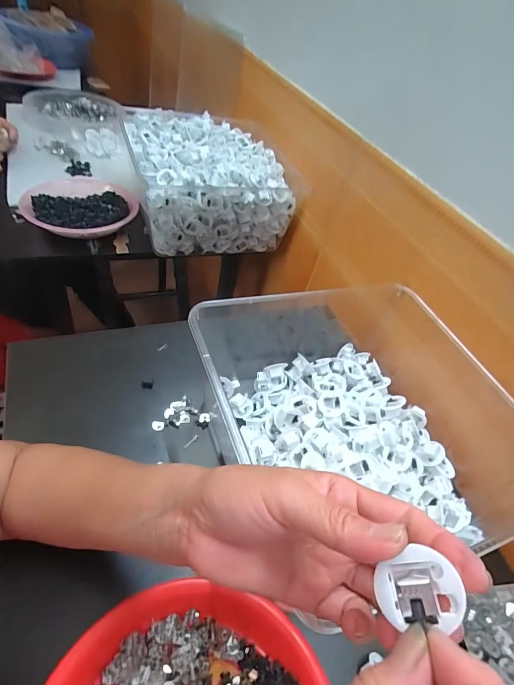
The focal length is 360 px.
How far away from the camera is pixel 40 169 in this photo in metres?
0.78

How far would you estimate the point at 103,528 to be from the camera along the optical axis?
231mm

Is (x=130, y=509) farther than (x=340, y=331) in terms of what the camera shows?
No

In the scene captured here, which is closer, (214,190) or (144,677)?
(144,677)

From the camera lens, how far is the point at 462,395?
483 millimetres

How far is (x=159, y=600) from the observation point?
305 millimetres

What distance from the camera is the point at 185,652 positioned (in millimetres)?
295

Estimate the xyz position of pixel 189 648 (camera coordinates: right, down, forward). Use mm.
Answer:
(-57, 258, 297)

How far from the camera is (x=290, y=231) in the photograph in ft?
2.57

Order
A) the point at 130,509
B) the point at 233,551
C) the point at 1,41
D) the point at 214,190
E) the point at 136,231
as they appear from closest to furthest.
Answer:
1. the point at 233,551
2. the point at 130,509
3. the point at 214,190
4. the point at 136,231
5. the point at 1,41

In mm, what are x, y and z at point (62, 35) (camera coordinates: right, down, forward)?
(-542, -853, 1052)

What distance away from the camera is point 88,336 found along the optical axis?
514mm

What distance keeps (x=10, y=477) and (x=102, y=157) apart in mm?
778

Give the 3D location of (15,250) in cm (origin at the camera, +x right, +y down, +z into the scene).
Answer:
(-39.6, -15.0, 60.7)

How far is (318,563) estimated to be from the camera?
0.19 metres

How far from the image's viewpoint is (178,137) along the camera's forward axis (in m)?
0.66

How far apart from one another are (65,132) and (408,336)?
0.85 metres

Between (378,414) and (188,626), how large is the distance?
0.31 meters

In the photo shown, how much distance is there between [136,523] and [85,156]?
0.88 meters

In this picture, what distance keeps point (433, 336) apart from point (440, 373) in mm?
53

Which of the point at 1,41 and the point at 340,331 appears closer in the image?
the point at 340,331

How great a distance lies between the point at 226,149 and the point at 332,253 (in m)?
0.26

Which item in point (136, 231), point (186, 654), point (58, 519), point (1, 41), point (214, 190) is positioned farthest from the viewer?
point (1, 41)
